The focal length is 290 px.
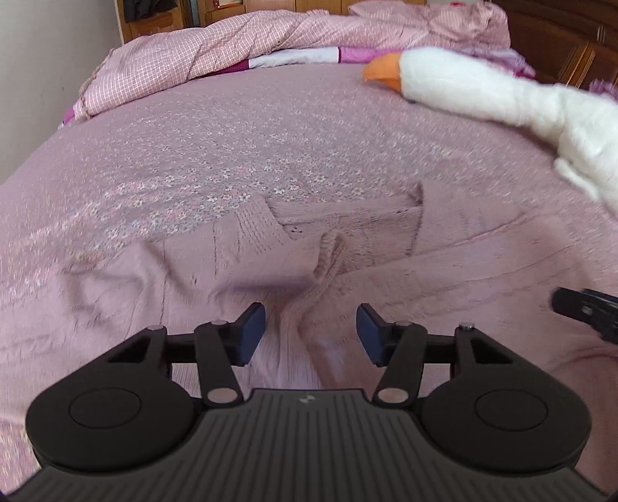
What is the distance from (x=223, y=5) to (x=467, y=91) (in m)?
2.549

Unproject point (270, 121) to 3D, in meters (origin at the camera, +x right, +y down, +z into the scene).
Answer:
(-0.063, -0.194, 0.430)

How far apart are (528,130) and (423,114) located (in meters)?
0.241

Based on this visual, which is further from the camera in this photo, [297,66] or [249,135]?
[297,66]

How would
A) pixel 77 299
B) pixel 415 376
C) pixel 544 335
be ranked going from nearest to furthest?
pixel 415 376
pixel 544 335
pixel 77 299

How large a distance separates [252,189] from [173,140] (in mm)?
220

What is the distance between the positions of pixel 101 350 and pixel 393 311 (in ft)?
0.721

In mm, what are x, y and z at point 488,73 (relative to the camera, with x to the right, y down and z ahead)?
(316, -298, 369)

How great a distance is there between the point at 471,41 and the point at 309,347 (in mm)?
1199

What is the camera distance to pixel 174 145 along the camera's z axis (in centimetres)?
39.3

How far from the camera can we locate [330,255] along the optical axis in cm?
22.5

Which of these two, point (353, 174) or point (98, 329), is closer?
point (98, 329)

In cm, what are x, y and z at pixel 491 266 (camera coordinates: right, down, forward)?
(15.4, 2.0, 20.9)

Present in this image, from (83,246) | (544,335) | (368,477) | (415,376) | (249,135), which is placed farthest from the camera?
(249,135)

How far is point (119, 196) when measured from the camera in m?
0.303

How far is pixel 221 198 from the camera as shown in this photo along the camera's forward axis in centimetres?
28.7

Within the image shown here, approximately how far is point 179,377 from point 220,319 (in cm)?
5.1

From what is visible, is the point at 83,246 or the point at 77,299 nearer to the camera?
the point at 77,299

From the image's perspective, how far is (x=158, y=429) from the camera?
44mm

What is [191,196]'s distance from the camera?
11.52 inches

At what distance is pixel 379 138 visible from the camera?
0.369 metres

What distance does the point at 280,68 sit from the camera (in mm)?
731

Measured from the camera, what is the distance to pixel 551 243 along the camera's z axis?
0.221m
